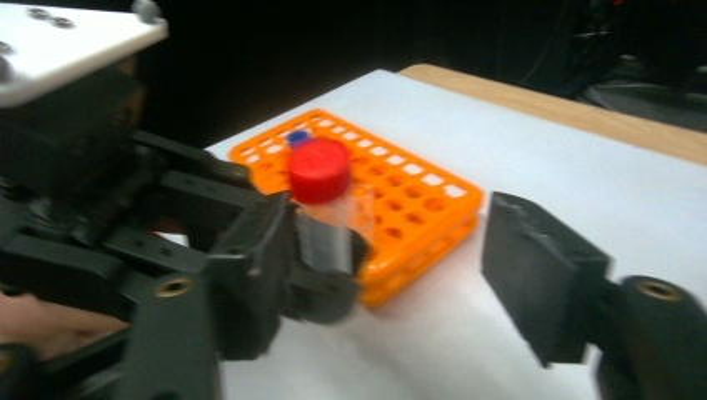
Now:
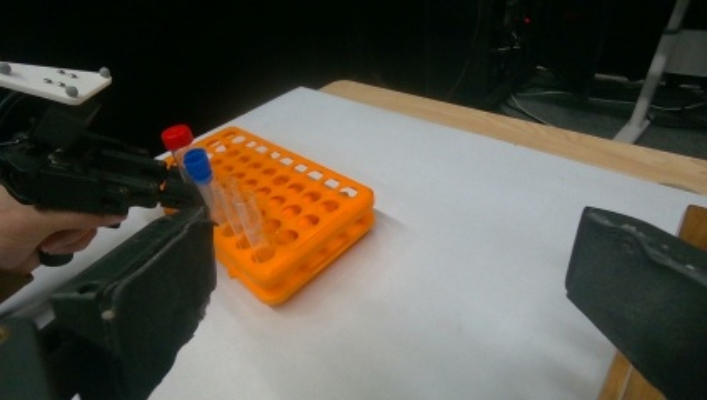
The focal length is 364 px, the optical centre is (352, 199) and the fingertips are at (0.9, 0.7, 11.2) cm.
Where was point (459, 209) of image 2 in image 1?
[574, 217]
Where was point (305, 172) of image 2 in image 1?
[403, 165]
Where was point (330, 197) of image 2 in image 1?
[435, 195]
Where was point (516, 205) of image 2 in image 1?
[644, 219]
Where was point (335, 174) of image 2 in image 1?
[439, 170]
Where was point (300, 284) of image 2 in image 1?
[400, 286]
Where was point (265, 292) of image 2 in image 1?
[364, 292]
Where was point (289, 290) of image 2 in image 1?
[387, 293]
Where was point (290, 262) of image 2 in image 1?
[398, 263]
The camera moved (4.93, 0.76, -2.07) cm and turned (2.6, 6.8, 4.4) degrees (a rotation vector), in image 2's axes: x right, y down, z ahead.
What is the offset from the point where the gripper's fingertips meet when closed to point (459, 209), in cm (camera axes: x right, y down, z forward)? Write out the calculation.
Same point in image 1: (574, 217)
Lens distortion: small
Corrected for the turn = (574, 217) rotated by (-2.6, -6.8, -4.4) degrees = (520, 217)
Shift in x = 520 − 459 = 61 px
Pixels from centre = 520 − 352 = 168 px
Depth = (focal length × move right − pixels from centre × move ahead) ÷ shift = (364 × 4.93 − 168 × (-2.07)) ÷ 61 = (1794.52 − (-347.76)) ÷ 61 = 2142.28 ÷ 61 = 35.1 cm
Right of the camera = (x − centre x) × depth ÷ focal length = (459 − 352) × 35.1 ÷ 364 = 10.3 cm
Down from the camera = (y − centre y) × depth ÷ focal length = (209 − 199) × 35.1 ÷ 364 = 1.0 cm
From the fingertips = (right, down, depth) − fingertips = (10.3, 1.0, 35.1) − (0.9, 0.7, 11.2) = (9.4, 0.3, 23.9) cm
Between the fingers? no
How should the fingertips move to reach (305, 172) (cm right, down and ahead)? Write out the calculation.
Same point in image 1: (403, 165)
Lens distortion: small
Corrected for the turn = (403, 165) rotated by (-2.6, -6.8, -4.4) degrees = (357, 180)
Shift in x = 357 − 305 = 52 px
Pixels from centre = 357 − 352 = 5 px
Depth = (focal length × move right − pixels from centre × move ahead) ÷ shift = (364 × 4.93 − 5 × (-2.07)) ÷ 52 = (1794.52 − (-10.35)) ÷ 52 = 1804.87 ÷ 52 = 34.7 cm
Right of the camera = (x − centre x) × depth ÷ focal length = (305 − 352) × 34.7 ÷ 364 = -4.5 cm
Down from the camera = (y − centre y) × depth ÷ focal length = (172 − 199) × 34.7 ÷ 364 = -2.6 cm
From the fingertips = (right, down, depth) − fingertips = (-4.5, -2.6, 34.7) − (0.9, 0.7, 11.2) = (-5.4, -3.3, 23.5) cm
Between the fingers? no
